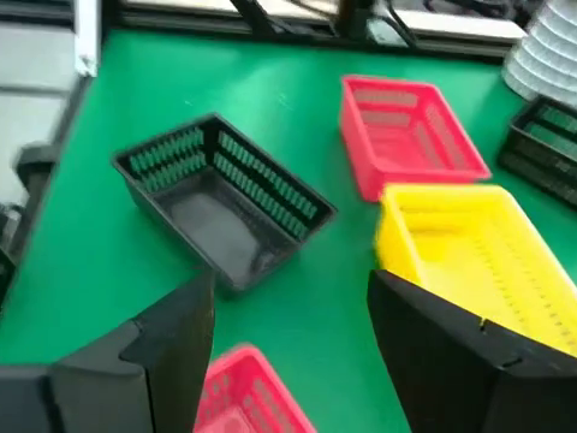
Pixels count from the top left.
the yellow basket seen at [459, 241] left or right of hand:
right
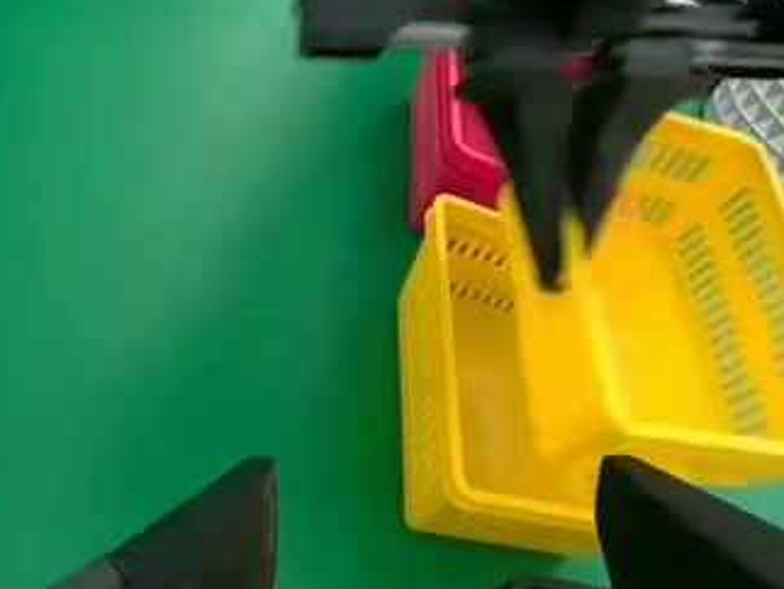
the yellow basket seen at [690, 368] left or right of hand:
right
